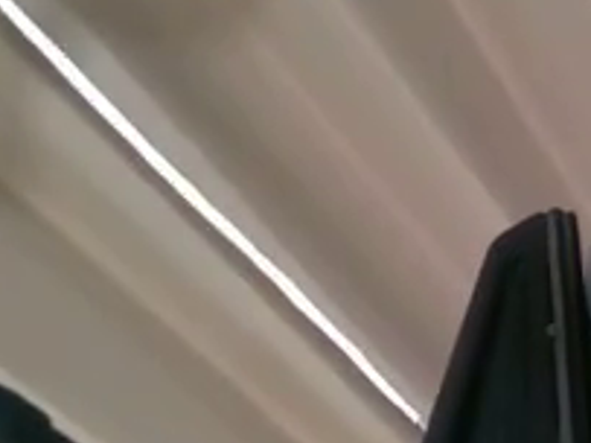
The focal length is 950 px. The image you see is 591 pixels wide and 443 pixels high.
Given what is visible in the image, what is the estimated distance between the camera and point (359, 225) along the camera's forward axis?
2.651 ft

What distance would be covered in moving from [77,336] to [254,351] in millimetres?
149

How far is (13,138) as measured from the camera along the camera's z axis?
2.370ft

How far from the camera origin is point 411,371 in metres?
0.916

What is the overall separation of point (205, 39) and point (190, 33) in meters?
0.011

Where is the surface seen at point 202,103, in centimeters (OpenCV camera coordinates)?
(-6.2, -8.4, 72.1)

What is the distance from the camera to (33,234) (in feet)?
2.492

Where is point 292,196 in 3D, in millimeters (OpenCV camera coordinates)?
(1, -19, 780)

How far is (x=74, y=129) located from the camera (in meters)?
0.725

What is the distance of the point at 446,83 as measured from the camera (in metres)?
0.752

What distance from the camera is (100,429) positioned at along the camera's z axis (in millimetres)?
866

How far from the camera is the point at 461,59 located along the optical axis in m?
0.743

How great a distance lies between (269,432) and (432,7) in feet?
1.429

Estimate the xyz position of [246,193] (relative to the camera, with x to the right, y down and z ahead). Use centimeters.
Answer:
(-3.5, -2.1, 77.1)

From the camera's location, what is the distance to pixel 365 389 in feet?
3.004
